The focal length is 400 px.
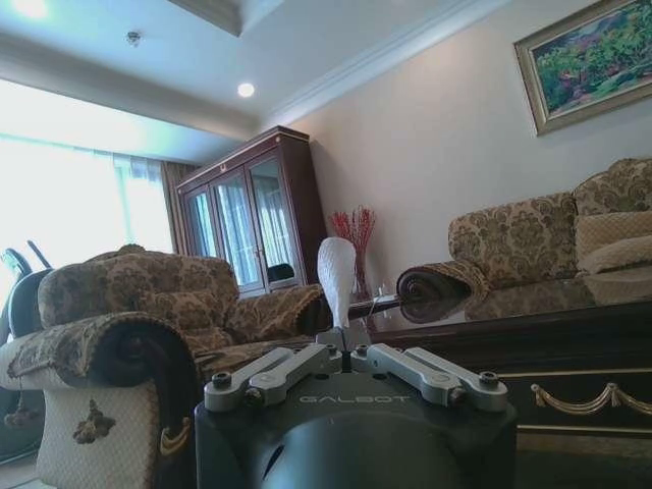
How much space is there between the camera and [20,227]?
3181mm

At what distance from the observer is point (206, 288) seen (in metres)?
2.136

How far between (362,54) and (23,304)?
2933 millimetres

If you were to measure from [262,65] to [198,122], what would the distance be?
82.9 centimetres

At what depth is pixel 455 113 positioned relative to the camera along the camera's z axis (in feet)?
9.514

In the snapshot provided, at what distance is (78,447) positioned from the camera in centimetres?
140.1

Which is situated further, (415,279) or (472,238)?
(472,238)

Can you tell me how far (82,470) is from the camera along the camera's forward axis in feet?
4.556

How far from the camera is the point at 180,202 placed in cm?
428.5

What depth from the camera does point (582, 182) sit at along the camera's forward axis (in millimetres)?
2290

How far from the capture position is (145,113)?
3229 millimetres

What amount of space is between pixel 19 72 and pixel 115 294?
190.3cm

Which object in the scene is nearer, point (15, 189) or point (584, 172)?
point (584, 172)

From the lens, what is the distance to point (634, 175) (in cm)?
208.2

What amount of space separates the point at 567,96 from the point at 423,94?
38.71 inches

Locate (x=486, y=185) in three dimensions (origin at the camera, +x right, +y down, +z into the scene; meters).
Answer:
(1.157, -0.432, 2.773)

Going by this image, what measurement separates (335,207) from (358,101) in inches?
36.42

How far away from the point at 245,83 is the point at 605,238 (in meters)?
2.911

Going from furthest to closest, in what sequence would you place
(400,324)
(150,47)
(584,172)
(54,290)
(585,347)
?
(150,47) → (584,172) → (54,290) → (400,324) → (585,347)

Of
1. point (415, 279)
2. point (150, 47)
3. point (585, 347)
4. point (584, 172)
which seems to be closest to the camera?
point (585, 347)

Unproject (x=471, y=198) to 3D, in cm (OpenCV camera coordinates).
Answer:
(107.2, -35.3, 283.7)

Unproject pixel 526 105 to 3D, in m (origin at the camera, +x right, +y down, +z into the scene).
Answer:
(1.360, -0.943, 2.617)
